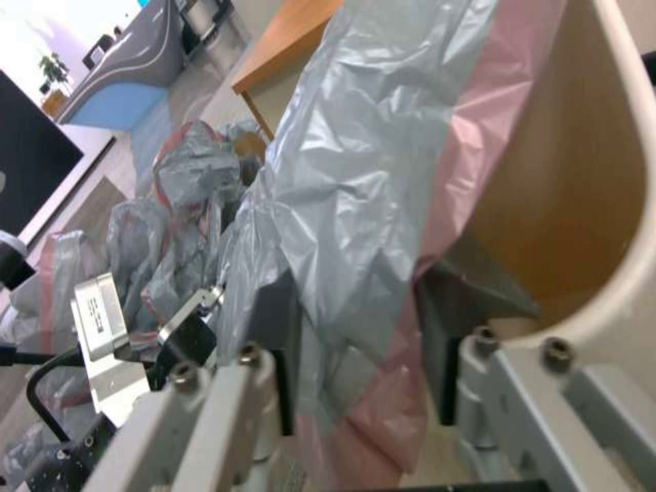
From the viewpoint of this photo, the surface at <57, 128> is 13.9 ft away.
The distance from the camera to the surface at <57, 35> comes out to 13.8 ft.
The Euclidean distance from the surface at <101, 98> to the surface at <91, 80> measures 0.6 ft.
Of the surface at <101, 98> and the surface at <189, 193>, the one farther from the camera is the surface at <101, 98>.
